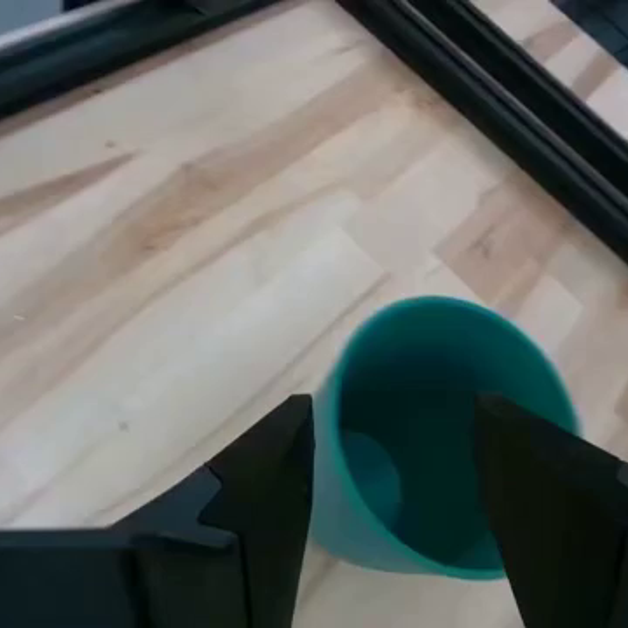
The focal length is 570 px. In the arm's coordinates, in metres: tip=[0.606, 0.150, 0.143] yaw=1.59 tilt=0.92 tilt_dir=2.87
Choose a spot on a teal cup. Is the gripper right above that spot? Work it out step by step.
Teal cup: at (436, 351)
Where the gripper would land: (331, 466)
Gap right in the image ≈ 0.044 m
Gap up in the image ≈ 0.048 m
Image right, in the arm's axes = (cos(yaw), sin(yaw)) = (cos(1.59), sin(1.59)) = (-0.019, 1.000)
Image up, in the arm's axes = (-sin(yaw), cos(yaw)) = (-1.000, -0.019)
Move = gap right × image right + gap up × image up = 0.044 × (-0.019, 1.000) + 0.048 × (-1.000, -0.019) = (-0.049, 0.043) m
New position = tip + move = (0.606, 0.150) + (-0.049, 0.043) = (0.557, 0.193) m
Length of the move = √((-0.049)² + 0.043²) = 0.065 m
Lined up (within 0.02 m)? 0.065 ≥ 0.02, so no
